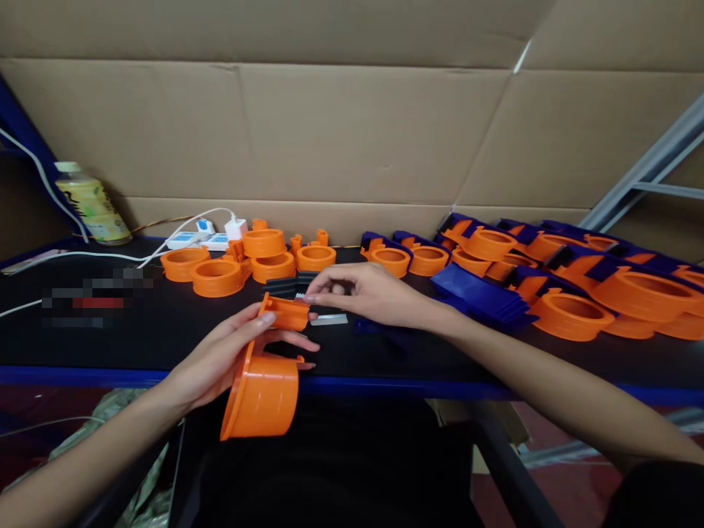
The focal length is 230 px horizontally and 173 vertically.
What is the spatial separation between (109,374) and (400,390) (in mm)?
708

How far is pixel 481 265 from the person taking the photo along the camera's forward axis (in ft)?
1.596

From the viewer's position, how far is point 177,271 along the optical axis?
36.1 cm

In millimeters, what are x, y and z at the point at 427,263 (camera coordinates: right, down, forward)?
(144, -1, 480)

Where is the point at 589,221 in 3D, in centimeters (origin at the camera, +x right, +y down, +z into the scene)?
(50.9, -12.3, 57.1)

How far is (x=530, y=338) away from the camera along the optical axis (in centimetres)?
38.3

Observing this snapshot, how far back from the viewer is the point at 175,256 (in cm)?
36.3

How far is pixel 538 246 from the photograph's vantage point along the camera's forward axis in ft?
1.608

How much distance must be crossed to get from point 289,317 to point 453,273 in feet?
0.977

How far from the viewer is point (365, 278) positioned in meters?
0.236

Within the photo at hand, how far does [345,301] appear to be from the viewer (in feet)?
0.791

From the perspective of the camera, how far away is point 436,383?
34.1 cm

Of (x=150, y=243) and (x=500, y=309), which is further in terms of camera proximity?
(x=150, y=243)

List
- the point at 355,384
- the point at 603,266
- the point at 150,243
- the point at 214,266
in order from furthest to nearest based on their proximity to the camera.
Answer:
the point at 150,243, the point at 603,266, the point at 214,266, the point at 355,384

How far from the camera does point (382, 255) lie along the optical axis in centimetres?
45.7

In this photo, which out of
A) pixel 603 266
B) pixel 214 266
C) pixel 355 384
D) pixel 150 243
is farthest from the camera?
pixel 150 243

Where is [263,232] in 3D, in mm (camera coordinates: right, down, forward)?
(-160, -76, 406)

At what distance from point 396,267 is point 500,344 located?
243 mm

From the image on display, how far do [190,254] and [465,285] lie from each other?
466 millimetres

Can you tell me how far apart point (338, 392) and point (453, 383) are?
6.30 inches

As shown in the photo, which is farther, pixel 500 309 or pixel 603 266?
pixel 603 266

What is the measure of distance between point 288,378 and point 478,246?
1.438 ft
